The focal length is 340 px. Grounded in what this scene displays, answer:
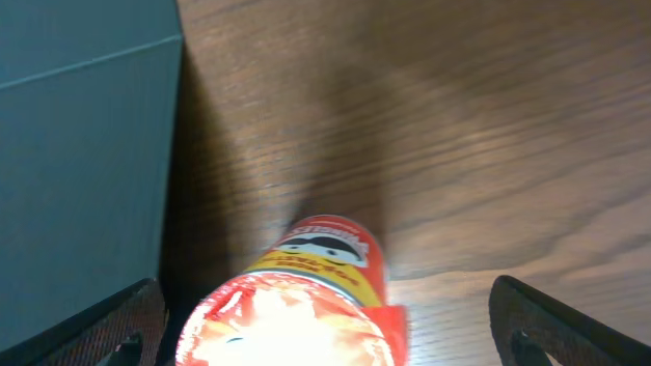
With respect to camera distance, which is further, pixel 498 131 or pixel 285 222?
pixel 285 222

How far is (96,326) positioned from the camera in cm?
6.7

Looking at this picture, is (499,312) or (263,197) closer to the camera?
(499,312)

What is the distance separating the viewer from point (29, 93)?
214 mm

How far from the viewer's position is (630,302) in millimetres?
178

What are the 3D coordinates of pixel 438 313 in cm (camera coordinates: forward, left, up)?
(19.4, -6.5, -7.5)

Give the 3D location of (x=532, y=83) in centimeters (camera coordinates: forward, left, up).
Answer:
(17.6, -10.8, 5.2)

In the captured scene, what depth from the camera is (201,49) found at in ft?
0.66

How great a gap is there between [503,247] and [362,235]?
0.08 m

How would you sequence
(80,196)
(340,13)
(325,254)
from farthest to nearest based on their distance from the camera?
(340,13) > (80,196) > (325,254)

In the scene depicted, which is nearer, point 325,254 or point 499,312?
point 499,312

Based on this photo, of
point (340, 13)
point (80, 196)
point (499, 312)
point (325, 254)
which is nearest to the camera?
point (499, 312)

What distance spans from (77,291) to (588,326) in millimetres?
178

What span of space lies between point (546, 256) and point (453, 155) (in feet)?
0.24

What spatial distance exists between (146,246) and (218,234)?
0.07 m

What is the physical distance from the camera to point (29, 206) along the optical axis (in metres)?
0.17

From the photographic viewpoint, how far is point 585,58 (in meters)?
0.17

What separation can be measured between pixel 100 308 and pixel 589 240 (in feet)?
0.71

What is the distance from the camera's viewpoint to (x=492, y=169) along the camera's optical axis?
0.18 meters

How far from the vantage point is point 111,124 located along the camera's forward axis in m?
0.18

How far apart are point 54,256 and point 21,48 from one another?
0.521ft

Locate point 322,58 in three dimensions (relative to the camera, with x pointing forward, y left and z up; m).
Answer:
(0.191, 0.002, 0.071)

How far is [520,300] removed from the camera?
0.08 metres
